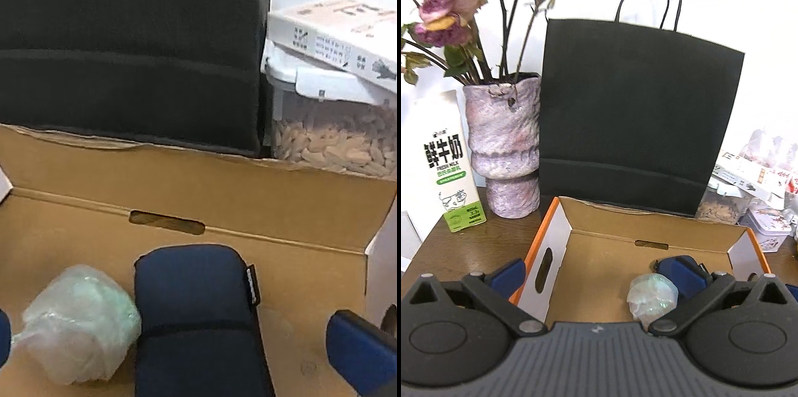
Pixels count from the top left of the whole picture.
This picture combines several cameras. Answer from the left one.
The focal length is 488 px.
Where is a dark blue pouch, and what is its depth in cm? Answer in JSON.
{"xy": [202, 349], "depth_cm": 24.5}
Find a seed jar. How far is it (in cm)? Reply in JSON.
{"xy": [333, 132], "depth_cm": 32.4}
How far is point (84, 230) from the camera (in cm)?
36.2
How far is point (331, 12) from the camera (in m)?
0.310
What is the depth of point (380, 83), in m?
0.262
